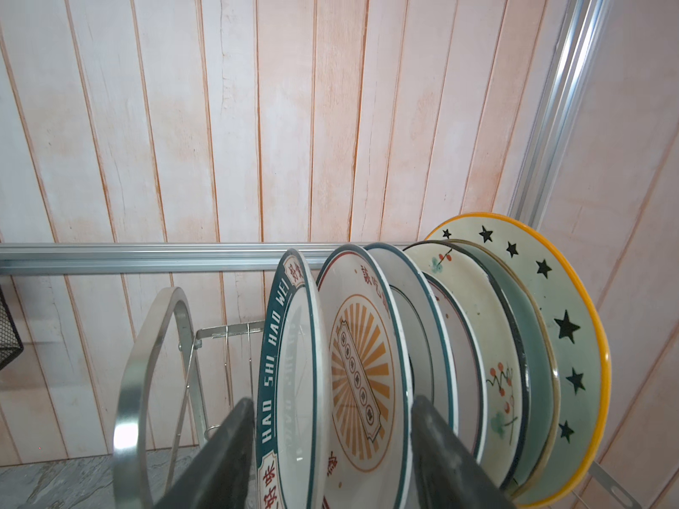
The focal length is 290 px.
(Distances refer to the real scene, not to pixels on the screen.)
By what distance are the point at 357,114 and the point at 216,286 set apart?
0.330 meters

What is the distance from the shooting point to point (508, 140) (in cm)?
44.7

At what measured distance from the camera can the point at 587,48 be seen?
1.251ft

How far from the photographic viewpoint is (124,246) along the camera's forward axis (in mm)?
384

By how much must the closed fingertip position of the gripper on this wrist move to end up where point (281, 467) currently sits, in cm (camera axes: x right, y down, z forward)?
(-4.6, 12.0, 14.7)

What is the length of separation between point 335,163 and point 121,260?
0.319 meters

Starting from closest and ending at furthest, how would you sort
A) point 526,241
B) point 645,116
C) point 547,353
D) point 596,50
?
point 547,353, point 526,241, point 645,116, point 596,50

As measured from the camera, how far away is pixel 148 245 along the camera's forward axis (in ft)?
1.284

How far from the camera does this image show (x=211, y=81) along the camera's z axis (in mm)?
359

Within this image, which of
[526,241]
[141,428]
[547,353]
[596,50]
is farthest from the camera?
[596,50]

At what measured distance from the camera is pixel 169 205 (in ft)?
1.311

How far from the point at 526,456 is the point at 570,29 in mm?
488

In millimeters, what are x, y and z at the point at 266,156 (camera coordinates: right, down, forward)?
(-106, -132, 401)

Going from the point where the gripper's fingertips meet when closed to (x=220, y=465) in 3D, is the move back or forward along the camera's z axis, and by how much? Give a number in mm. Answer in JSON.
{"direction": "back", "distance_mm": 33}

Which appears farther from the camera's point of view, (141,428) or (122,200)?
(122,200)

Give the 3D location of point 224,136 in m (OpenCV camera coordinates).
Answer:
(-0.158, -0.152, 0.384)

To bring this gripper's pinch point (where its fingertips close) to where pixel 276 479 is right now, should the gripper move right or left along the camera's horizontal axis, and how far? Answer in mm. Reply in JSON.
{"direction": "left", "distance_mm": 48}

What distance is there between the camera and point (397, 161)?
0.435 metres

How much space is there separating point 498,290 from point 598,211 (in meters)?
0.321

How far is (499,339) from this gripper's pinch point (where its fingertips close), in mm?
146

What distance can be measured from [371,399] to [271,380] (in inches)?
4.94

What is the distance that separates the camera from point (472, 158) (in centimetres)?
45.0

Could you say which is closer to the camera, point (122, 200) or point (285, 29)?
point (285, 29)

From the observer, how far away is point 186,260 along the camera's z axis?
0.389 metres

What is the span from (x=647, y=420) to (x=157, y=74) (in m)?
0.709

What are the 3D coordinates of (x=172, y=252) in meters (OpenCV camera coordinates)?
(-0.229, -0.003, 0.383)
